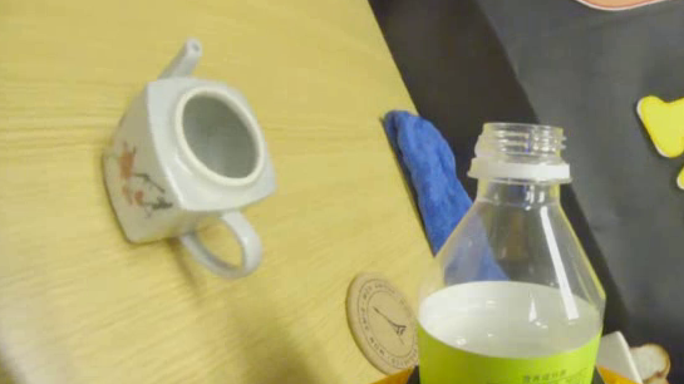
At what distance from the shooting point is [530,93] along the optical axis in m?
0.629

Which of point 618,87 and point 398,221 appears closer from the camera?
point 398,221

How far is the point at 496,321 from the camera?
0.099 metres

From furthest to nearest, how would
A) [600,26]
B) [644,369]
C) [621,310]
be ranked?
[600,26]
[621,310]
[644,369]

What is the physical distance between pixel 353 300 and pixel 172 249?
0.489 feet

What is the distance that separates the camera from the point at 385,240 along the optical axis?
395 mm

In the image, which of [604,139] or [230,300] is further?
[604,139]

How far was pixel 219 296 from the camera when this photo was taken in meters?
0.212

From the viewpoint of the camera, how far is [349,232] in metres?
0.357

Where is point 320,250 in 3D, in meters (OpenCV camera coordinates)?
(-0.018, 0.050, 0.312)

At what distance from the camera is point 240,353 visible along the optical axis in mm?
199

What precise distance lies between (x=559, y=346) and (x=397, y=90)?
658 millimetres

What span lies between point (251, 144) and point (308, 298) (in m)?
0.129

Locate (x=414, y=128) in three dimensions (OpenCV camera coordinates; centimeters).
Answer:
(9.6, -9.7, 53.6)

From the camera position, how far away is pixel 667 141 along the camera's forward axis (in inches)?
19.95

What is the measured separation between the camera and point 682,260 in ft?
1.553

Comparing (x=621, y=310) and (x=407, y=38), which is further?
(x=407, y=38)

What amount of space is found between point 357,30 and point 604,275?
643 millimetres

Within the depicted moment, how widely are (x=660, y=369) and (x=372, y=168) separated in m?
0.499

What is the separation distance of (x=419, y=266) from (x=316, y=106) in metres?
0.223

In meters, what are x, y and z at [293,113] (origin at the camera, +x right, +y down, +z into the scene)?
(-0.052, -0.084, 0.389)

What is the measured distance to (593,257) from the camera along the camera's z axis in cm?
55.4

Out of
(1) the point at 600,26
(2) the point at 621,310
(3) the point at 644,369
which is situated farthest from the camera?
(1) the point at 600,26
